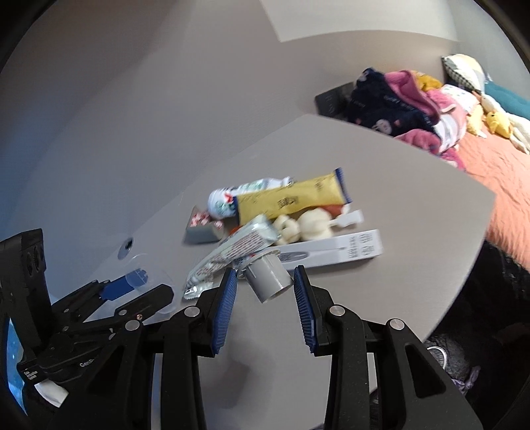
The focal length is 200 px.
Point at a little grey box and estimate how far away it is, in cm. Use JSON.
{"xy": [204, 228], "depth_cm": 29.1}
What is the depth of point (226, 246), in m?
0.22
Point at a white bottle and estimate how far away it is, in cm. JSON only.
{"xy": [221, 203], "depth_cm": 30.3}
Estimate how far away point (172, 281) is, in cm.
28.7
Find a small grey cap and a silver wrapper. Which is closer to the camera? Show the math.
Small grey cap: pixel (267, 277), depth ≈ 10.6 cm
Silver wrapper: pixel (232, 251), depth ≈ 21.8 cm
Comparison: 10.6 < 21.8
Closer: small grey cap
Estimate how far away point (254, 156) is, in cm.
43.5
